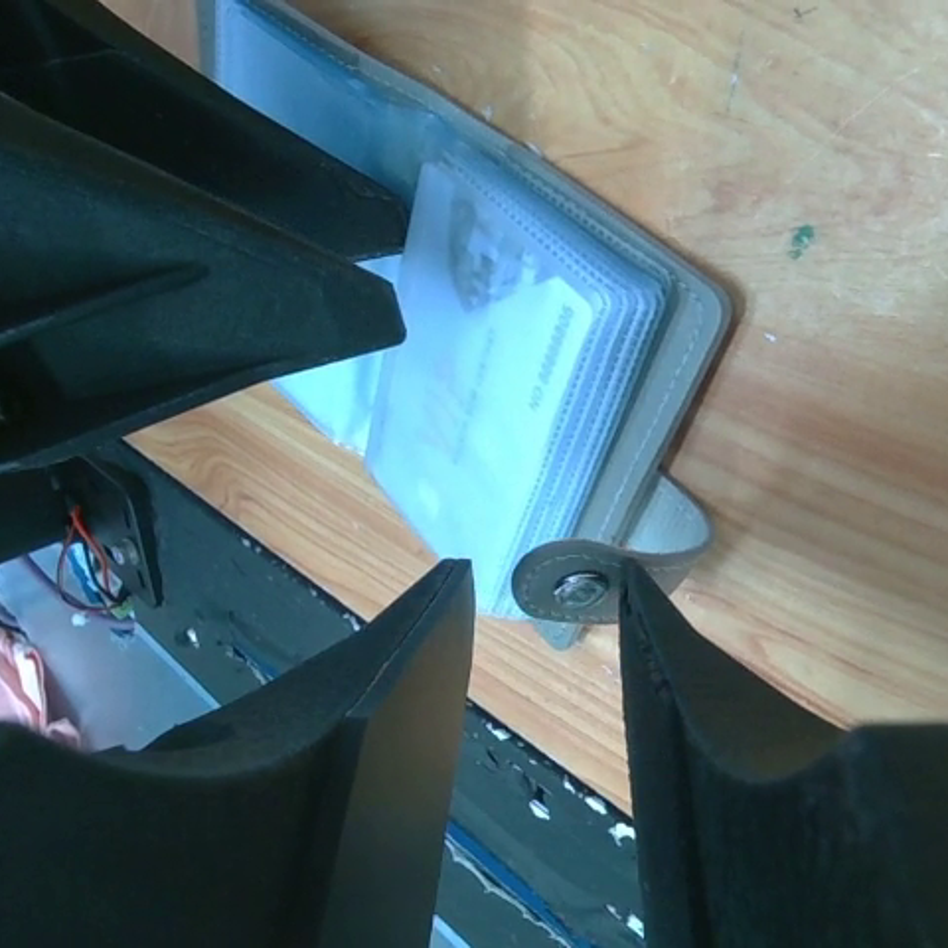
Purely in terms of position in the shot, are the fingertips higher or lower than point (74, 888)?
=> higher
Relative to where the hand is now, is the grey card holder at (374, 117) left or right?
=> left
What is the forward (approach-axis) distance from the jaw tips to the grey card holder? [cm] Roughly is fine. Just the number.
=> 9
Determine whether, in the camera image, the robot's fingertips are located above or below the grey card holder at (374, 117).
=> below
